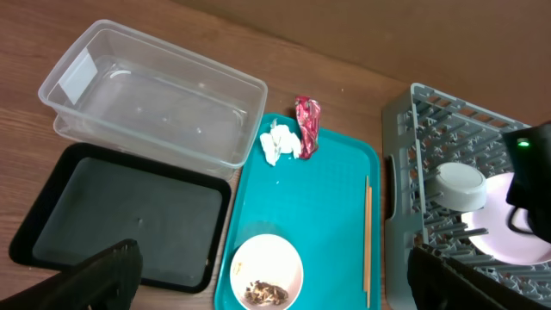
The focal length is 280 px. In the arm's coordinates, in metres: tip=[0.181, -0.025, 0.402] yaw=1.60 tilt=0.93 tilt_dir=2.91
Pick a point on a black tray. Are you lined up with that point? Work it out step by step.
Black tray: pixel (136, 198)
Going straight down, the gripper lands at: (191, 276)
Error right in the picture ≈ -0.105 m
Error up in the picture ≈ 0.120 m
Picture right, in the arm's axes = (cos(yaw), sin(yaw)) = (cos(1.60), sin(1.60)) = (-0.029, 1.000)
Picture up, in the arm's axes = (-sin(yaw), cos(yaw)) = (-1.000, -0.029)
Move = error right × picture right + error up × picture up = -0.105 × (-0.029, 1.000) + 0.120 × (-1.000, -0.029) = (-0.117, -0.108) m
New position = tip + move = (0.181, -0.025) + (-0.117, -0.108) = (0.064, -0.133) m
Distance to move = √((-0.117)² + (-0.108)²) = 0.159 m
Lined up (within 0.02 m)? 0.159 ≥ 0.02, so no
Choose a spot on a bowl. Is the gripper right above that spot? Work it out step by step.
Bowl: pixel (267, 262)
Going straight down, the gripper lands at: (191, 276)
Error right in the picture ≈ 0.122 m
Error up in the picture ≈ 0.025 m
Picture right, in the arm's axes = (cos(yaw), sin(yaw)) = (cos(1.60), sin(1.60)) = (-0.029, 1.000)
Picture up, in the arm's axes = (-sin(yaw), cos(yaw)) = (-1.000, -0.029)
Move = error right × picture right + error up × picture up = 0.122 × (-0.029, 1.000) + 0.025 × (-1.000, -0.029) = (-0.029, 0.121) m
New position = tip + move = (0.181, -0.025) + (-0.029, 0.121) = (0.152, 0.096) m
Distance to move = √((-0.029)² + 0.121²) = 0.124 m
Lined up (within 0.02 m)? 0.124 ≥ 0.02, so no
